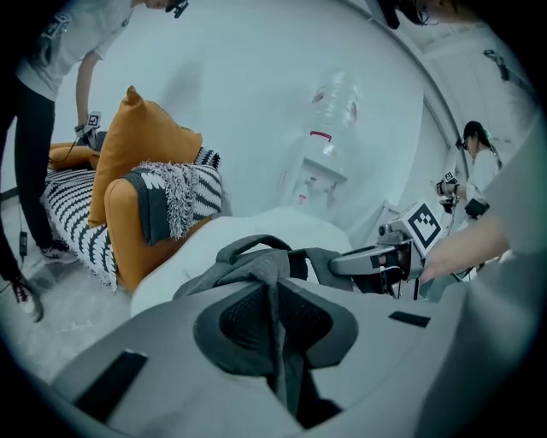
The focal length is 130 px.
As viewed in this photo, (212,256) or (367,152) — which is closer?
(212,256)

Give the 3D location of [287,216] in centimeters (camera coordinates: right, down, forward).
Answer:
(5.9, 0.1, 48.3)

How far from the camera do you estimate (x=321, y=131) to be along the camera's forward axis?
533 mm

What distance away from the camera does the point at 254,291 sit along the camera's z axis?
0.282 feet

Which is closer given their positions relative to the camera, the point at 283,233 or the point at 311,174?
the point at 283,233

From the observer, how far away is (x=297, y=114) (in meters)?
0.691

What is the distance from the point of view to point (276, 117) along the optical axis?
693 millimetres

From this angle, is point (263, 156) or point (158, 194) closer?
point (158, 194)

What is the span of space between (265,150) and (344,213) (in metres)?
0.786

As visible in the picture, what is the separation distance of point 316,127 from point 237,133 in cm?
47.8

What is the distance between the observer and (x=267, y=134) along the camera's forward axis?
28.78 inches

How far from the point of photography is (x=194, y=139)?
506mm

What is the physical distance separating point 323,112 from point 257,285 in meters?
0.731

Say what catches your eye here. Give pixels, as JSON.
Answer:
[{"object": "orange armchair", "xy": [125, 224]}, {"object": "water dispenser", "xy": [329, 121]}, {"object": "carry handle", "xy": [252, 244]}]

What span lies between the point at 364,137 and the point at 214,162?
1.108 meters

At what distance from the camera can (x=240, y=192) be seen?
85.6 centimetres

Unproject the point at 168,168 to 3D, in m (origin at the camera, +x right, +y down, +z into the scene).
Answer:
(-0.270, -0.123, 0.272)

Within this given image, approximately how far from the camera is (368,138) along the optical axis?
77.0cm
